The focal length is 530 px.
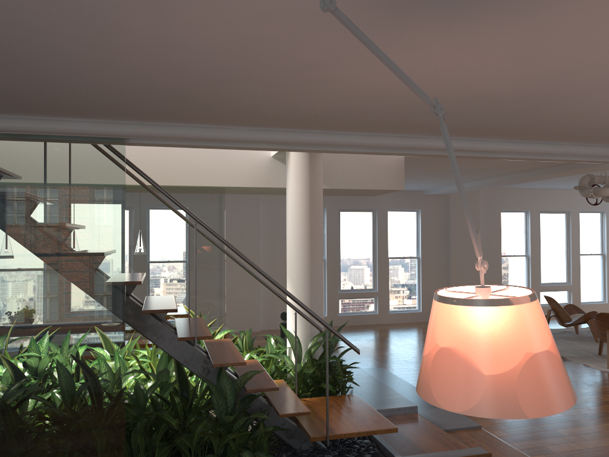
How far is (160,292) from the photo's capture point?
16.9 ft

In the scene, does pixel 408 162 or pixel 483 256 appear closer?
pixel 408 162

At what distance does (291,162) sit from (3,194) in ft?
8.10

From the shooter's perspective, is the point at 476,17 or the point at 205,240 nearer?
the point at 476,17

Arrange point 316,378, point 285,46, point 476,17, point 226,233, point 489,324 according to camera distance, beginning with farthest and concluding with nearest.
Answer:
1. point 226,233
2. point 316,378
3. point 285,46
4. point 476,17
5. point 489,324

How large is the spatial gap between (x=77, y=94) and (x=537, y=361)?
1.94 meters

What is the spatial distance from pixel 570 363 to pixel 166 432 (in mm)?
6048

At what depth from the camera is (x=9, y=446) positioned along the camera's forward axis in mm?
2585

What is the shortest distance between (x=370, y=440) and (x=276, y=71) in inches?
110

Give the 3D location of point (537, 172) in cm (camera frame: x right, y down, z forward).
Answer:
(333, -80, 755)

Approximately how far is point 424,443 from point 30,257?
9.21 feet

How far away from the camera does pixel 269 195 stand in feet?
33.3

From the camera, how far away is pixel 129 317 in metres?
3.22

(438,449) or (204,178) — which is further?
(204,178)

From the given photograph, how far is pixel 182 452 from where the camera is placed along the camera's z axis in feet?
10.1

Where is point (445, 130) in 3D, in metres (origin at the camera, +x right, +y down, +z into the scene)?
(0.31, -0.21, 1.14)

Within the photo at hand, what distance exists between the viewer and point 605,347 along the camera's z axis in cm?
824

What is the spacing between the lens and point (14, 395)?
2594mm

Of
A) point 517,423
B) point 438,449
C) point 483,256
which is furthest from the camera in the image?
point 483,256

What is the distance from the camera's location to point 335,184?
550cm

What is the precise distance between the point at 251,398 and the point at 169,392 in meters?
0.67

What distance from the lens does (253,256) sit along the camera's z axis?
992 cm

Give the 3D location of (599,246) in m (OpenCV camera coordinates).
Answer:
(6.88, 0.42, 12.29)
